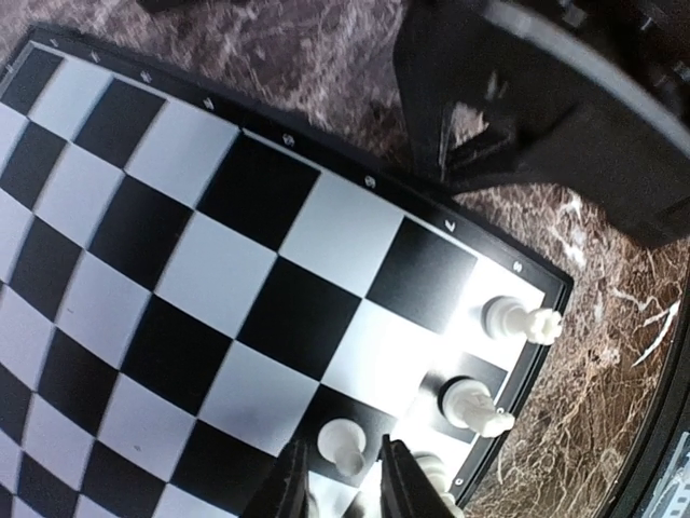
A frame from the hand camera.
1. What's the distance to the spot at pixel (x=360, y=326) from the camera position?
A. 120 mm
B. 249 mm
A. 120 mm
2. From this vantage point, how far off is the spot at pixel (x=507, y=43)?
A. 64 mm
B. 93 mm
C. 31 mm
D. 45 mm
C. 31 mm
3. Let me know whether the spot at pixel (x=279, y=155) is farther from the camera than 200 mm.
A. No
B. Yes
A. No
